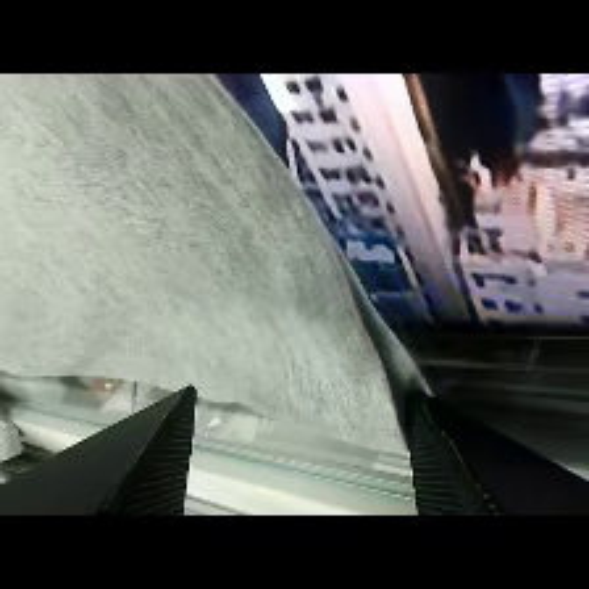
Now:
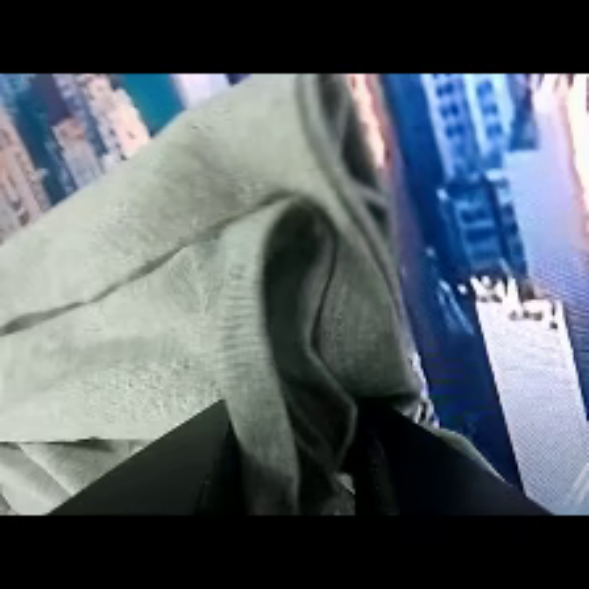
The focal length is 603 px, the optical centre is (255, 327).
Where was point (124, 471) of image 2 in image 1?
on the gripper
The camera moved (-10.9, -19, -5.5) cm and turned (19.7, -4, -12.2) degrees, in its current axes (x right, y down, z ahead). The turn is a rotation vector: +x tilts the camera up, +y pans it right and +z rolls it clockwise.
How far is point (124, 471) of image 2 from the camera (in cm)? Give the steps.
Match in image 1: it moves with the camera, so can't triangulate
Depth by eye ≈ 11.8 cm
